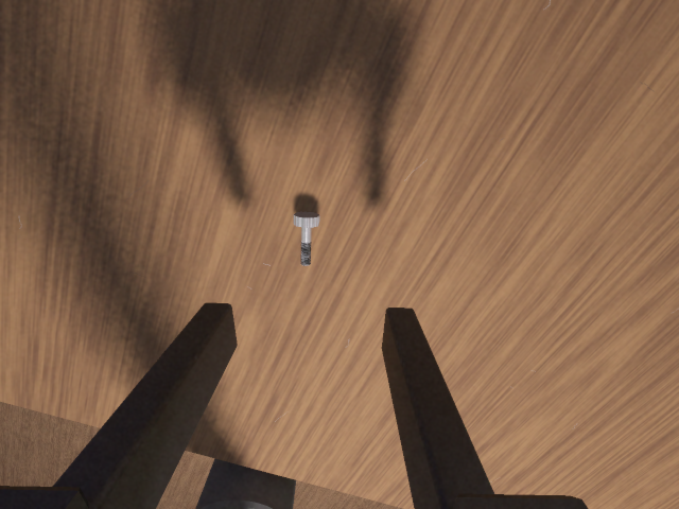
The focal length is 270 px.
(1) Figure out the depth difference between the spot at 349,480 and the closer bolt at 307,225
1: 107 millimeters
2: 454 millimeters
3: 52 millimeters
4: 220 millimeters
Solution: 1
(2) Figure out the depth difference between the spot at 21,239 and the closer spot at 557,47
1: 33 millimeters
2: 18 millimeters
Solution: 1
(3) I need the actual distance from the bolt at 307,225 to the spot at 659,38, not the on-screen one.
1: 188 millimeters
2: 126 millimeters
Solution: 1
